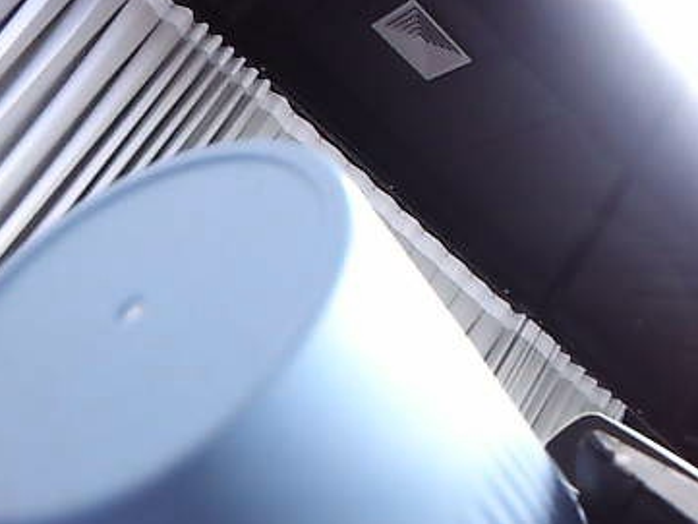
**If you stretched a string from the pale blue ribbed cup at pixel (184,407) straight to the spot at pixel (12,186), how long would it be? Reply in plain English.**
As the crow flies, the pale blue ribbed cup at pixel (184,407) to the spot at pixel (12,186) is 300.1cm.

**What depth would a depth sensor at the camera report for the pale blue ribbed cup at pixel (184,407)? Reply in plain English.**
The z-distance from the camera to the pale blue ribbed cup at pixel (184,407) is 8.7cm.

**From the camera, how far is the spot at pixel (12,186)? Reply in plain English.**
The range from the camera to the spot at pixel (12,186) is 287.0cm.

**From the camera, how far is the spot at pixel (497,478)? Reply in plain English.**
The estimated depth of the spot at pixel (497,478) from the camera is 10.3cm.

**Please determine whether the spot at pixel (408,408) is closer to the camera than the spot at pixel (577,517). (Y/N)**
Y

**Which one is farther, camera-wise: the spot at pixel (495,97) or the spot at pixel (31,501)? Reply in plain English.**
Between the spot at pixel (495,97) and the spot at pixel (31,501), the one lying at greater depth is the spot at pixel (495,97).

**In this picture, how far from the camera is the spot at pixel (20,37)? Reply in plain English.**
Seen from the camera, the spot at pixel (20,37) lies at a depth of 284.3cm.

